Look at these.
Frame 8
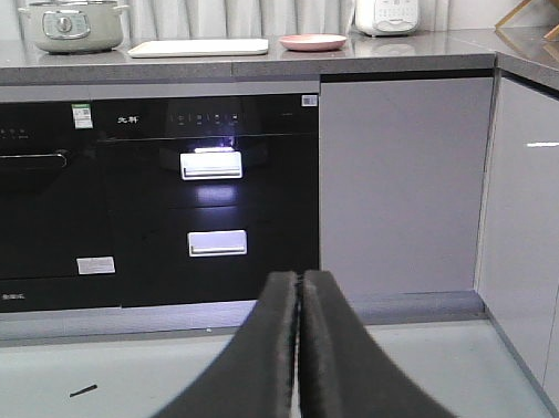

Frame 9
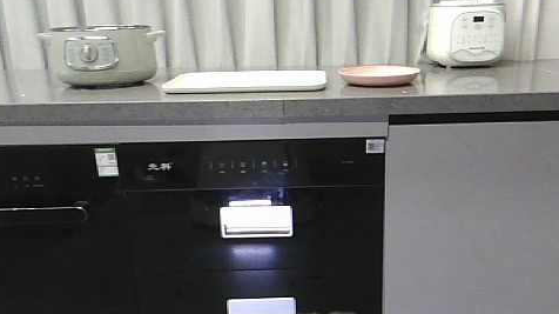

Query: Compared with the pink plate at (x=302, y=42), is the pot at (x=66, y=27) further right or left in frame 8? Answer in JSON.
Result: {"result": "left"}
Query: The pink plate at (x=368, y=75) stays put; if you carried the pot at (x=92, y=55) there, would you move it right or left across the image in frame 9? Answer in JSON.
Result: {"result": "right"}
